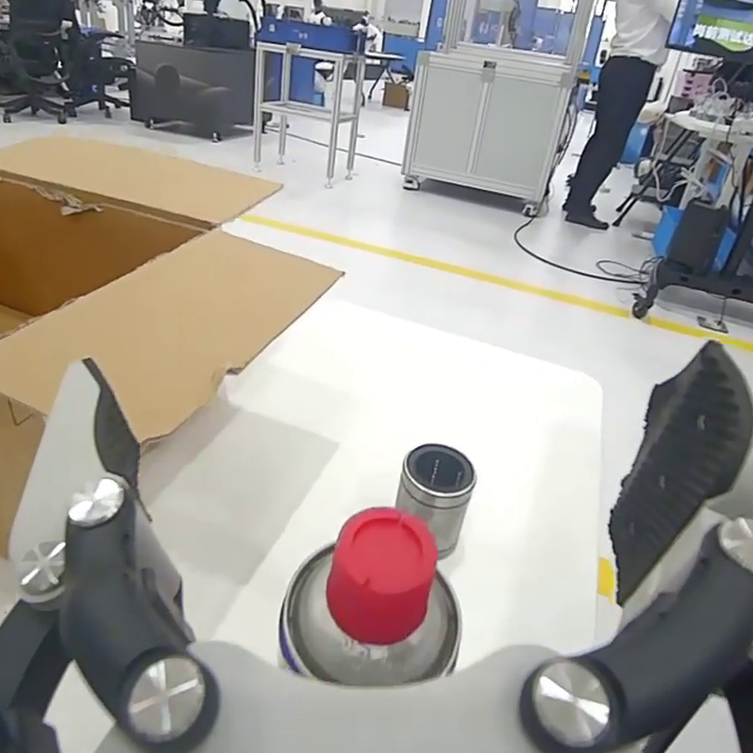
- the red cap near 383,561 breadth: 1.2 in
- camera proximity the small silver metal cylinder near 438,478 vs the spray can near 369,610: the spray can
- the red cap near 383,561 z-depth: 6.6 in
